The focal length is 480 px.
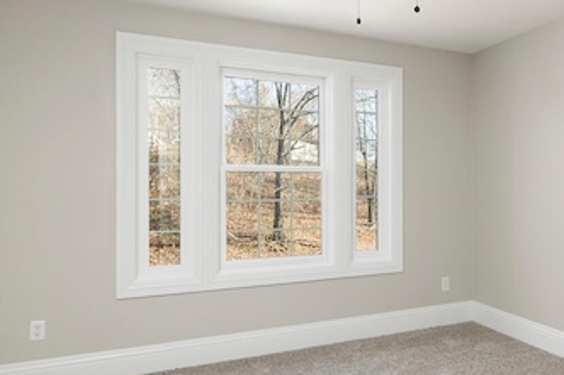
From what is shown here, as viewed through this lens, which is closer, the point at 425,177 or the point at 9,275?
the point at 9,275

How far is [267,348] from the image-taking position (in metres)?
3.65

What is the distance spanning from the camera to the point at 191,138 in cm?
358

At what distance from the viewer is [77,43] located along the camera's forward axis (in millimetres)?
3378

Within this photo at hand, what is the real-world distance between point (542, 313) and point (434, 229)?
1.13 m

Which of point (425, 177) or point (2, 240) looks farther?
point (425, 177)

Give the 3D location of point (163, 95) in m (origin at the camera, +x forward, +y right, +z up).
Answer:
(3.65, -0.79, 0.65)

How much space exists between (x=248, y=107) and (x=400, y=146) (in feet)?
4.18

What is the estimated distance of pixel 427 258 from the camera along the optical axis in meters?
4.07

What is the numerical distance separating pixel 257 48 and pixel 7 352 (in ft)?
8.22

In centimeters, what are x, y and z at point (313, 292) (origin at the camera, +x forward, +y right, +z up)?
(379, 27, -82)

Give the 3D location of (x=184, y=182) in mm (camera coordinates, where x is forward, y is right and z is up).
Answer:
(3595, -648, 34)

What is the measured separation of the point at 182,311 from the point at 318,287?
995 mm

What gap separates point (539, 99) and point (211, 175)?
8.23ft

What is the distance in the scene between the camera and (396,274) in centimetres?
398

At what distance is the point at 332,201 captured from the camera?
3.91 meters

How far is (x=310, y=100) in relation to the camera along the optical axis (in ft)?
13.0

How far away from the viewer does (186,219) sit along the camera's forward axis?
11.9ft

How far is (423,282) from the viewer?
13.3 ft

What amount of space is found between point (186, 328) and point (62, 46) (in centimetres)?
199

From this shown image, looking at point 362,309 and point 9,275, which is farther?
point 362,309
